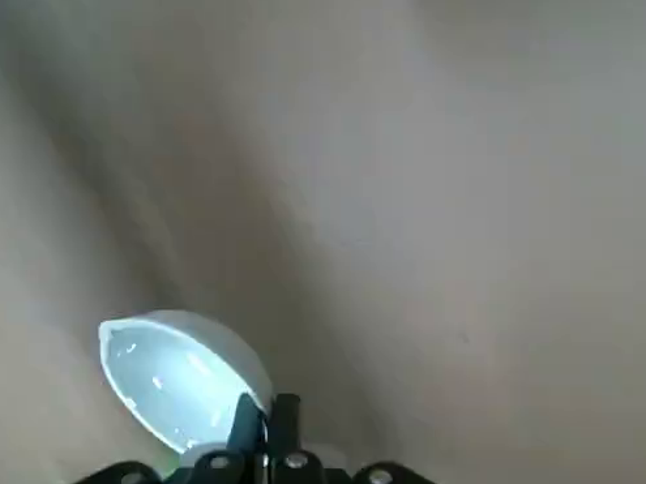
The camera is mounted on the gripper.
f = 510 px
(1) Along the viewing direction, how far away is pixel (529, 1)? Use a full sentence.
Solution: The distance from the camera to pixel (529, 1) is 23.6 cm.
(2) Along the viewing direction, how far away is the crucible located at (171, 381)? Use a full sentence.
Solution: The distance from the camera to the crucible located at (171, 381) is 16.1 cm.
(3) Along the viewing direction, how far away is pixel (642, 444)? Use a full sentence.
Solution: The distance from the camera to pixel (642, 444) is 37.1 cm.
